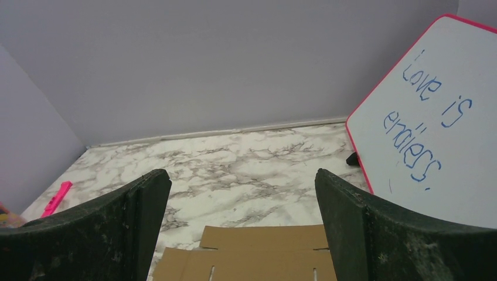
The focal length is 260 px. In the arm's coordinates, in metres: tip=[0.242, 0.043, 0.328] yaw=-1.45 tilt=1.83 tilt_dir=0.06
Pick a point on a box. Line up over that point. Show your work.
Box: at (273, 253)
Where the gripper would land: below the picture
Offset right in the picture: about -0.031 m
Offset up in the picture: about 0.144 m
Picture right, in the arm's axes = (cos(yaw), sin(yaw)) = (cos(-1.45), sin(-1.45)) = (0.121, -0.993)
Picture up, in the arm's axes = (-sin(yaw), cos(yaw)) = (0.993, 0.121)
Move = offset right * picture right + offset up * picture up = -0.031 * (0.121, -0.993) + 0.144 * (0.993, 0.121) = (0.139, 0.048) m
Target = tip + move = (0.242, 0.043) + (0.139, 0.048) = (0.381, 0.091) m
Length of the move = sqrt(0.139^2 + 0.048^2) = 0.147 m
Lined up to begin with (within 0.02 m)? 0.147 >= 0.02, so no
